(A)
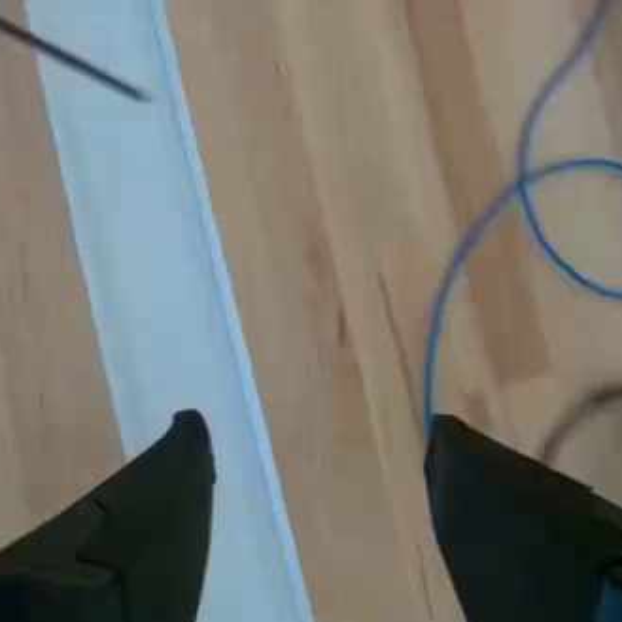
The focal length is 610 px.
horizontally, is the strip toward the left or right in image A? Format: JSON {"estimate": "left"}
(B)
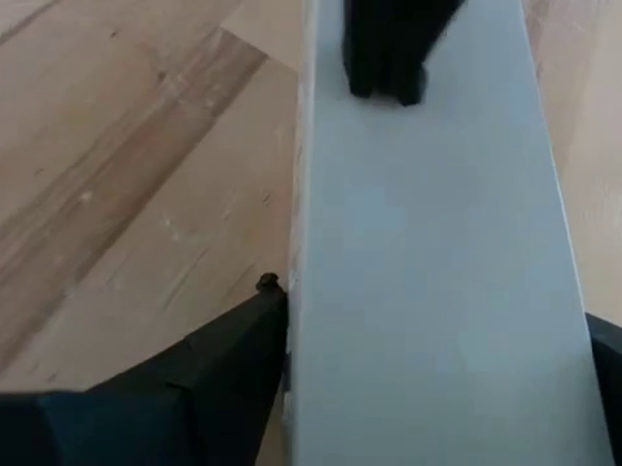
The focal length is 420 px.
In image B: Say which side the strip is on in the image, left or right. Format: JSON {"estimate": "right"}
